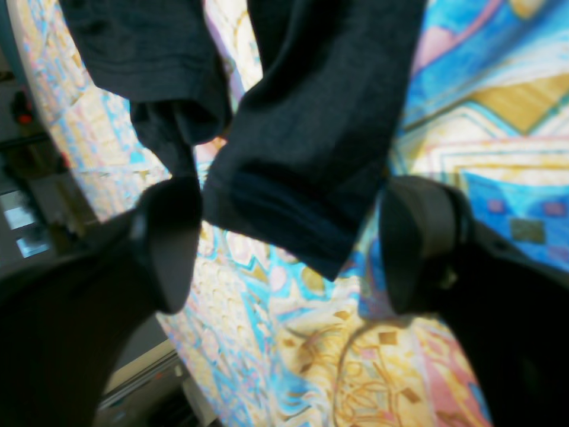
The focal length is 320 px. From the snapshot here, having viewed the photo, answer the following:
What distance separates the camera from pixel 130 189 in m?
0.276

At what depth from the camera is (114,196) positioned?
32.9 centimetres

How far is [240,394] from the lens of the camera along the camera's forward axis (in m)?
0.324

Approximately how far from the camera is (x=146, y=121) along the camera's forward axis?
183mm

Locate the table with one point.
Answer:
[540,149]

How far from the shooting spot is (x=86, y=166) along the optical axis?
1.200ft

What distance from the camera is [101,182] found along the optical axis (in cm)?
34.4

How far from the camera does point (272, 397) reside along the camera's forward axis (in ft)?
0.814

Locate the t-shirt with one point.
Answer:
(302, 149)

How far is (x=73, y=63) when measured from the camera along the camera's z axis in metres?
0.240
